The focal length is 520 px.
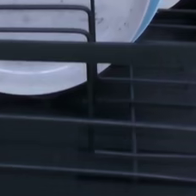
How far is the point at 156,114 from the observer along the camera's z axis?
1.314ft

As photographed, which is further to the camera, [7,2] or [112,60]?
[7,2]

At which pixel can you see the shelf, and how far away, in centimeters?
(23,182), 33.1 centimeters

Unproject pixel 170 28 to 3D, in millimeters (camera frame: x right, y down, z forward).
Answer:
(68, -65, 523)

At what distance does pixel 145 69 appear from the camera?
0.449 metres

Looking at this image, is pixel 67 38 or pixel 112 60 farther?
pixel 67 38

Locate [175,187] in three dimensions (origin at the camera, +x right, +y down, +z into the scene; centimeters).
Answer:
(4.9, 5.7, 33.9)

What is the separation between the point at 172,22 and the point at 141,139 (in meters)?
0.195

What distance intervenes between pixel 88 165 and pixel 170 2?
0.271 m

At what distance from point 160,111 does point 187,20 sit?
163 mm

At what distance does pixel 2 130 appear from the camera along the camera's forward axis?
37.2 cm

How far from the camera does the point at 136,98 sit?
16.30 inches

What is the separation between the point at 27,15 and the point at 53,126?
0.091 m

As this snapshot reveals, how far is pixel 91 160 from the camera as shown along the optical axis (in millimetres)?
353

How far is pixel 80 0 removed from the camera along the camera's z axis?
40.2cm

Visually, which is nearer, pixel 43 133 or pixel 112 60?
pixel 112 60

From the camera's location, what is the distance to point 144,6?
1.296ft

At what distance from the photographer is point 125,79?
1.398 ft
